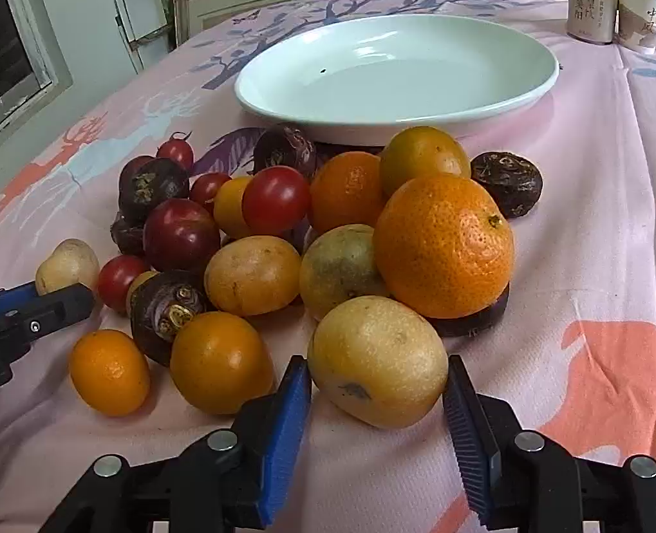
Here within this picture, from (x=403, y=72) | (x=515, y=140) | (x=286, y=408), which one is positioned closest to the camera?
(x=286, y=408)

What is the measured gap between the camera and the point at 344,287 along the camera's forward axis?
0.136 meters

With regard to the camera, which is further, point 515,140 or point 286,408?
point 515,140

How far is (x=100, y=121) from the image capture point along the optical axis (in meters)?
0.408

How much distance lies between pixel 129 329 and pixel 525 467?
0.186 m

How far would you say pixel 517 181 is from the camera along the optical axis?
17.4 cm

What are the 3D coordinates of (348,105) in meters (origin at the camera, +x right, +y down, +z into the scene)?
(0.013, -0.123, 0.286)

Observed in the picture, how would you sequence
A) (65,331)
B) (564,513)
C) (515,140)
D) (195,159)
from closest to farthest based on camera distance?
(564,513) → (65,331) → (515,140) → (195,159)

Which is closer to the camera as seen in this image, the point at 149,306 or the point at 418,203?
the point at 418,203

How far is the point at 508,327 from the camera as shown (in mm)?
140

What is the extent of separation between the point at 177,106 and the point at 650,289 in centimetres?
43.3

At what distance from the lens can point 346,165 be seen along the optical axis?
174 millimetres

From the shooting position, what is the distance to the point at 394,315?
0.117m

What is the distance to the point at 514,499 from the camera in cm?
5.9

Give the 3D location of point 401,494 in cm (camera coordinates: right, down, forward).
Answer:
(2.1, 7.1, 10.8)

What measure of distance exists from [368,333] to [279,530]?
72mm

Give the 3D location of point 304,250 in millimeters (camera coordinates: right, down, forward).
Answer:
(-11, -7, 175)

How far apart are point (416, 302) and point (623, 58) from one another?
1.413 feet

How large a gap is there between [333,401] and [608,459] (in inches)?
3.77

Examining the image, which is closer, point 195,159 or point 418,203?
point 418,203

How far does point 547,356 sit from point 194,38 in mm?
745

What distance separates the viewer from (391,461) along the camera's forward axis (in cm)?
11.7

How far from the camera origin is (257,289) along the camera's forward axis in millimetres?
147
